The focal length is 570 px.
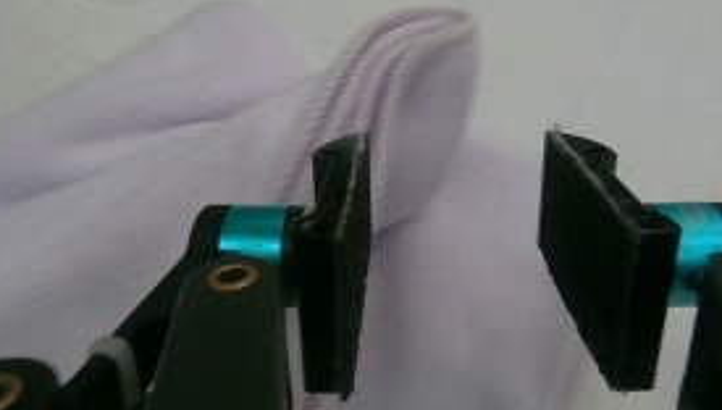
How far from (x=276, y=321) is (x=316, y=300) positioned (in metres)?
0.01

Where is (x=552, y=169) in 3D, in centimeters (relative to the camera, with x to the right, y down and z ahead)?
(3.4, -0.6, 9.8)

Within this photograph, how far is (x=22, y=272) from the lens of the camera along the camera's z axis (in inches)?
7.62

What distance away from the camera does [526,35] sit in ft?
0.78

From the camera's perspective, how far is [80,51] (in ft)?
0.86

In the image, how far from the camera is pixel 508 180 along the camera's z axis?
0.20 m

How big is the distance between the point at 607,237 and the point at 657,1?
0.706ft

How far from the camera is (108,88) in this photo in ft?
0.79

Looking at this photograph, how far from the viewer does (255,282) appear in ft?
0.23

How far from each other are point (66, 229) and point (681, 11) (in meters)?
0.26

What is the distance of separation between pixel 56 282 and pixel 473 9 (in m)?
0.20

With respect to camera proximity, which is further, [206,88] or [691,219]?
[206,88]

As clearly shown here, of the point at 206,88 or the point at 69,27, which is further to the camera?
the point at 69,27

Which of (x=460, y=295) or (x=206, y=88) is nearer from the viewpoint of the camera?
(x=460, y=295)

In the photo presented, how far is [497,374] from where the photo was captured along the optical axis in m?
0.16

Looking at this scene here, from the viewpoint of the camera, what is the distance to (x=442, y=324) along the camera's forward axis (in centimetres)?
17.1

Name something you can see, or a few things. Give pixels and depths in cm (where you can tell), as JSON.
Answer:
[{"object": "towel", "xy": [395, 109]}, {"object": "cloth", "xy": [447, 253], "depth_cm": 18.4}]

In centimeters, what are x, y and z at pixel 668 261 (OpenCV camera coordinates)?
(3.8, 0.7, 6.9)
